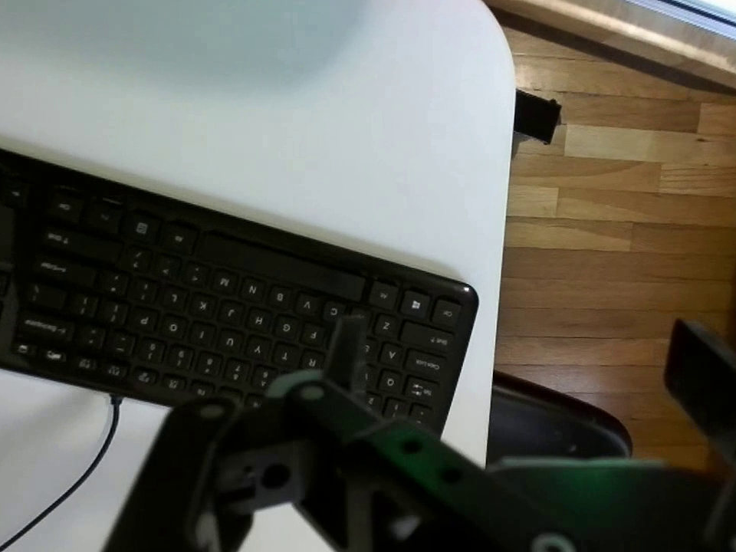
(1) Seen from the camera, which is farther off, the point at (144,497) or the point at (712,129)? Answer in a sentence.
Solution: Between the point at (144,497) and the point at (712,129), the more distant from the lens is the point at (712,129).
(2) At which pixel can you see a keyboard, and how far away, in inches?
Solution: (250,307), 15.5 in
